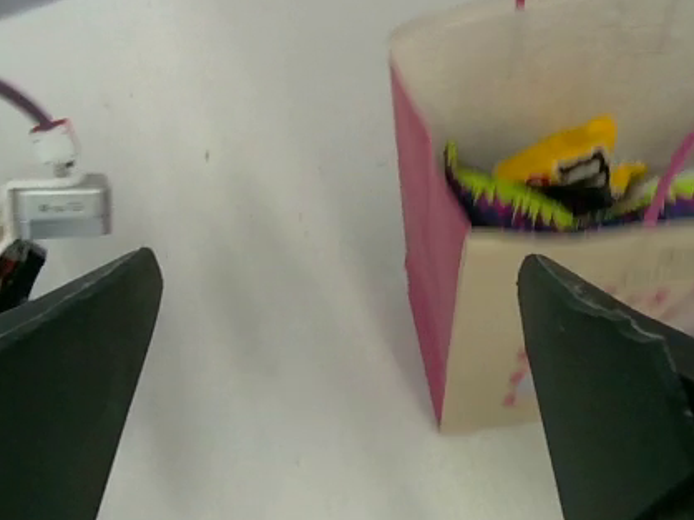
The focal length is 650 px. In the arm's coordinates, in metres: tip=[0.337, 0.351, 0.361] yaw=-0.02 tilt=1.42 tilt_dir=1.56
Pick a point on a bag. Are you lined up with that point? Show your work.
Bag: pixel (492, 77)
Where the gripper would land if lowered vertically: (380, 472)
Gap right in the picture ≈ 0.063 m
Gap up in the picture ≈ 0.159 m
Picture right, in the arm's axes = (cos(yaw), sin(yaw)) = (cos(-0.02), sin(-0.02)) = (1.000, -0.020)
Picture up, in the arm's axes = (-sin(yaw), cos(yaw)) = (0.020, 1.000)
Move = gap right × picture right + gap up × picture up = 0.063 × (1.000, -0.020) + 0.159 × (0.020, 1.000) = (0.066, 0.158) m
Target = tip + move = (0.337, 0.351) + (0.066, 0.158) = (0.403, 0.509) m
Length of the move = √(0.066² + 0.158²) = 0.171 m
Lined up (within 0.02 m)? 0.171 ≥ 0.02, so no
